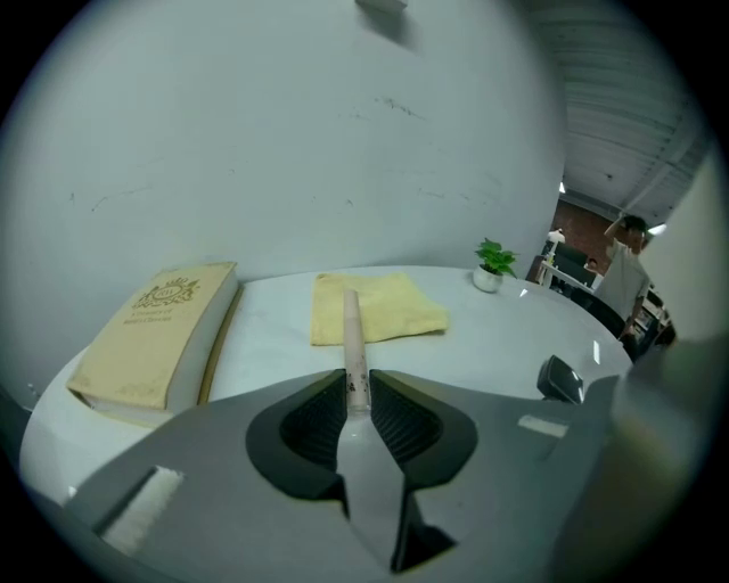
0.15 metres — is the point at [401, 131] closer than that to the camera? No
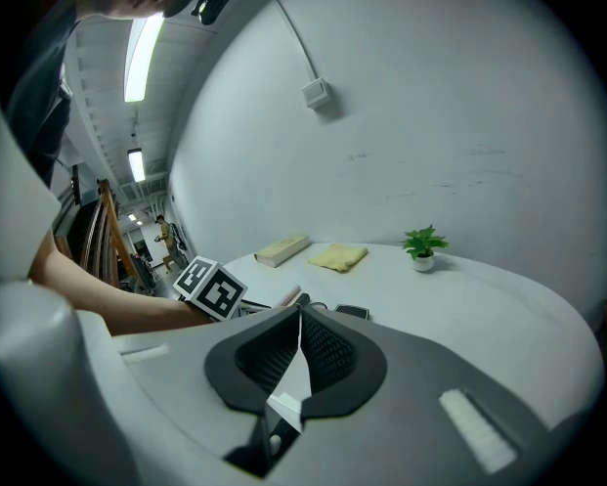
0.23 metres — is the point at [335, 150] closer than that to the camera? No
